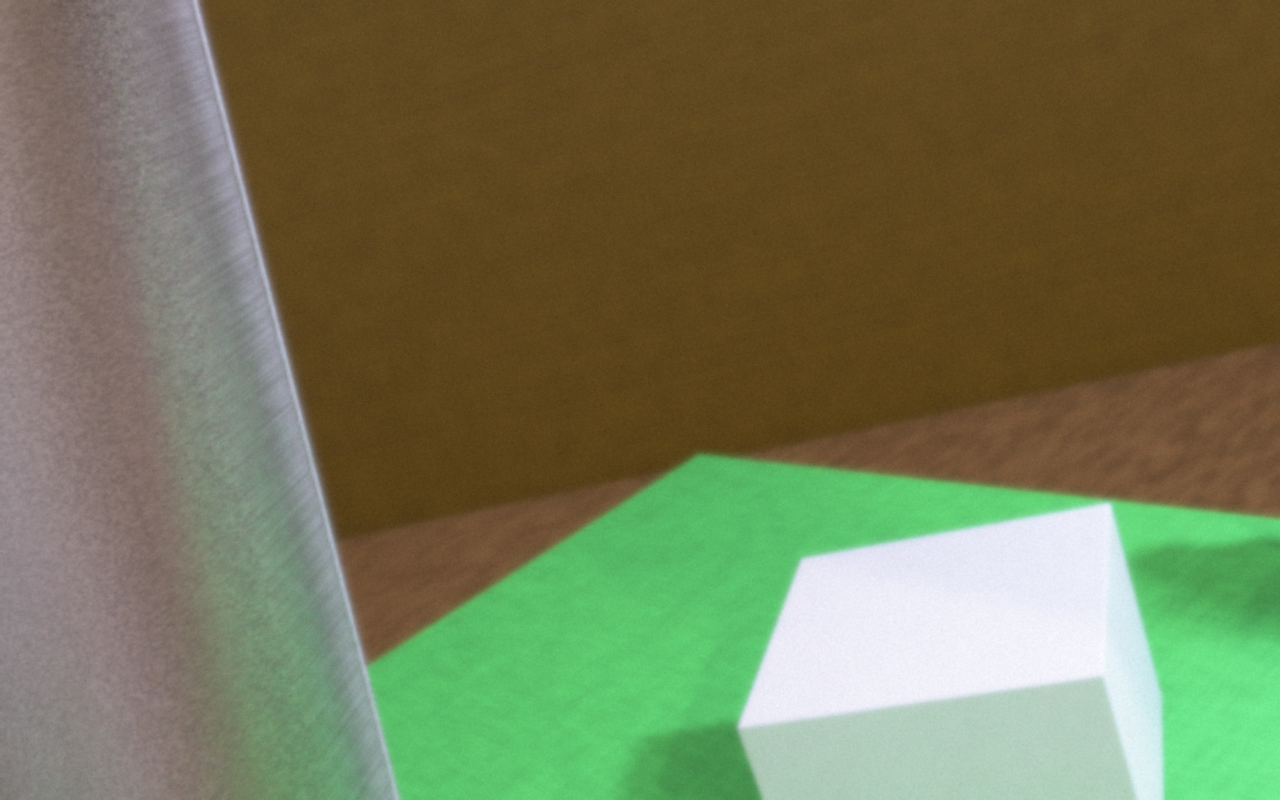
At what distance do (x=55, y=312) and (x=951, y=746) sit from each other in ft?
1.544

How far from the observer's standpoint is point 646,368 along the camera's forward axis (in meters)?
3.633

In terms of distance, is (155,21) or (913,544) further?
(913,544)

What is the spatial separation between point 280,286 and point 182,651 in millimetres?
3650

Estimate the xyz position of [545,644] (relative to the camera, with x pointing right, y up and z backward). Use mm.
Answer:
(-55, -143, -993)

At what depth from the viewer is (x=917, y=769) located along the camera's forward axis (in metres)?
0.623

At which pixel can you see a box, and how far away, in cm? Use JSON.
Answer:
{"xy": [962, 671], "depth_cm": 62.0}

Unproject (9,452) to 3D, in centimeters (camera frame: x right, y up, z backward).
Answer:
(-7.6, -0.6, -20.5)

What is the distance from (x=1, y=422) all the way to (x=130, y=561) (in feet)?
0.079

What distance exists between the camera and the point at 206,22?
3581mm

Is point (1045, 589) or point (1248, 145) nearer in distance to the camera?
point (1045, 589)

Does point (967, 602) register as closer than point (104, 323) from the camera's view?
No

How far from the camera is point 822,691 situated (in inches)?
25.20

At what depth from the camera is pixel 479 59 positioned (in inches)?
136.17

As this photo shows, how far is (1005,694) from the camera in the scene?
60.1 centimetres

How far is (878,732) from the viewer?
2.039 ft

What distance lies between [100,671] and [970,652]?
460mm

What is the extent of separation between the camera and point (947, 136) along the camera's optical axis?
3.278 metres
